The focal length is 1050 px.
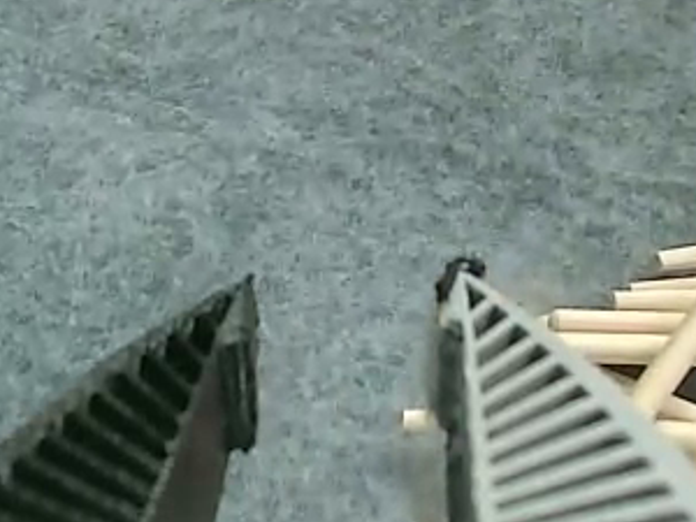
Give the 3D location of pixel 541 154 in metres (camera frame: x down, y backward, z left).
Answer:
(-0.023, -0.228, -0.041)

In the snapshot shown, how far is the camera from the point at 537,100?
0.233 meters

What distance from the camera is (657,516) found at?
0.337 ft

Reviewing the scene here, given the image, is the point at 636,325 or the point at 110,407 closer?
the point at 110,407

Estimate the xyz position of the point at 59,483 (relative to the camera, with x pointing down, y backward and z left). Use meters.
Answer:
(0.020, -0.096, 0.026)

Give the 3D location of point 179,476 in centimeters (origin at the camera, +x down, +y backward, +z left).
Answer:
(2.1, -10.7, 1.7)

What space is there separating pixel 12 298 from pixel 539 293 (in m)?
0.104

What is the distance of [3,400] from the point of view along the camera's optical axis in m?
0.197

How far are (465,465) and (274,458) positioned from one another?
0.290 ft

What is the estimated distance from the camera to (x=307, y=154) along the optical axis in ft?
0.743

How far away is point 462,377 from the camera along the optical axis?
128 millimetres

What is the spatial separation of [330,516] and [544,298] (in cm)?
6.0

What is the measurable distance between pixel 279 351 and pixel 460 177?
2.14 inches

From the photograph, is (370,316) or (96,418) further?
(370,316)

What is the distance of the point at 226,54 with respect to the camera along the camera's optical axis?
0.233 metres

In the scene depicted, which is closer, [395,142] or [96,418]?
[96,418]

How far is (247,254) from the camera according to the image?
8.49 inches

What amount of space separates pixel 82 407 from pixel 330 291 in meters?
0.111

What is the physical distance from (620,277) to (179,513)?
13.3 centimetres

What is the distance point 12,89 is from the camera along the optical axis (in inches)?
8.87

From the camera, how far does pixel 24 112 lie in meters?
0.223
